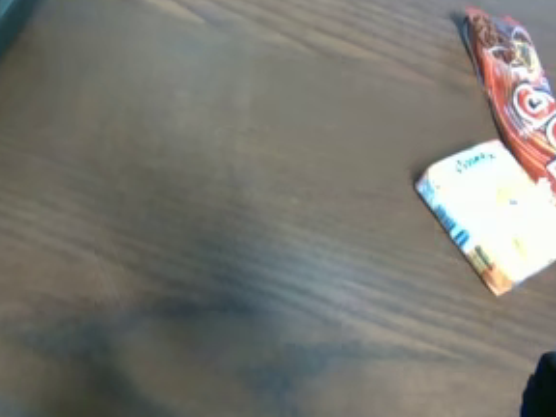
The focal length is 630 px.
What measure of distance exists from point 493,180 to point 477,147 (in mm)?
23

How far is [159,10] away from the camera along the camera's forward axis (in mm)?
386

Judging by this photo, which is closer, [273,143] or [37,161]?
[37,161]

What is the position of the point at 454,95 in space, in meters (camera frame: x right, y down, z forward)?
(0.114, -0.074, 0.415)

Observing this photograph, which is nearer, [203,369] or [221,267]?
[203,369]

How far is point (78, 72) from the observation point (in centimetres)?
34.8

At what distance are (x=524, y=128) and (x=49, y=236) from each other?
0.928 ft

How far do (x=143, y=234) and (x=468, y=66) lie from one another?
253 mm

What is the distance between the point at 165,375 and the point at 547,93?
287 mm

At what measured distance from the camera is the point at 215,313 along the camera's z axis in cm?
30.5

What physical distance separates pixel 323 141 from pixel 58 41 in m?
0.167

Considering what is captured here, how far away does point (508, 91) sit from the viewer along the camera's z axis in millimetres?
403

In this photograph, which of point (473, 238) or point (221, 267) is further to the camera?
point (473, 238)

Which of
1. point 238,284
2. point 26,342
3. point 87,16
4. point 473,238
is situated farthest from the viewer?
point 87,16

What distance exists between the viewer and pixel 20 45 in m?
0.346

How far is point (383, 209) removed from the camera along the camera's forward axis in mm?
359

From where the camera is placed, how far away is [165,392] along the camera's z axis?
28.2 cm

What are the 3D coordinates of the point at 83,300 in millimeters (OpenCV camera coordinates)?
(-91, 43, 290)

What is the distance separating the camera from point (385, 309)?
0.330 m

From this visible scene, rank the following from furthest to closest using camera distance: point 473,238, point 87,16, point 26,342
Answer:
point 87,16
point 473,238
point 26,342

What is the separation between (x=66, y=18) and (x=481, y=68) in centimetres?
27.0

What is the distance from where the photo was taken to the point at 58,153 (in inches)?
12.65

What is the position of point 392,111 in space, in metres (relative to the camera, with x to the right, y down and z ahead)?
(0.071, -0.061, 0.395)
